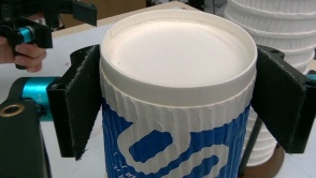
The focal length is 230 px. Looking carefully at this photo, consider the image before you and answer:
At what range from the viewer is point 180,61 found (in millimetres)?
83

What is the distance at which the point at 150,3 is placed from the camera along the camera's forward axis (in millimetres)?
2108

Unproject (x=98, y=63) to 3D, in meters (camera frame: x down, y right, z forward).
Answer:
(-0.010, -0.024, 0.093)

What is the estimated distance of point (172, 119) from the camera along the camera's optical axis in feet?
0.239

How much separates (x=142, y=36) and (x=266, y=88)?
5.2cm

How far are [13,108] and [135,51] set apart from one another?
0.142ft

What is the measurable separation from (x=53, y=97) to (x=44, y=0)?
0.895ft

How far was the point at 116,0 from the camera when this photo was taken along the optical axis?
1.929 meters

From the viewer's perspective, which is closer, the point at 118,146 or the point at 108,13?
the point at 118,146

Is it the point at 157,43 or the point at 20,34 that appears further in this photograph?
the point at 20,34

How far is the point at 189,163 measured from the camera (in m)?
0.083

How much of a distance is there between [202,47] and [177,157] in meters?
0.041

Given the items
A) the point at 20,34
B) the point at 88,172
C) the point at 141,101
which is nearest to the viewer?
the point at 141,101

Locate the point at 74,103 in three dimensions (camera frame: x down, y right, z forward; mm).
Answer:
(5, -27, 75)

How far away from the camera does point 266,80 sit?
89mm

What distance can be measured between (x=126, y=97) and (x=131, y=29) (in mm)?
37

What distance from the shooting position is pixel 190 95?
70 millimetres

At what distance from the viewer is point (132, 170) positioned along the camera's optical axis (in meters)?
0.090

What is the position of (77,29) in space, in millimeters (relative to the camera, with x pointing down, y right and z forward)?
(-155, -208, 595)

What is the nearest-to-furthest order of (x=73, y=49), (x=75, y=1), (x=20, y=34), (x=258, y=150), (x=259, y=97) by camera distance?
(x=259, y=97), (x=20, y=34), (x=258, y=150), (x=75, y=1), (x=73, y=49)

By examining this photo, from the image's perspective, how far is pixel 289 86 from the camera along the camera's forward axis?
0.076 metres

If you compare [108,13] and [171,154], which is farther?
[108,13]

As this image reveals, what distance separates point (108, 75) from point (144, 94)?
0.050 feet
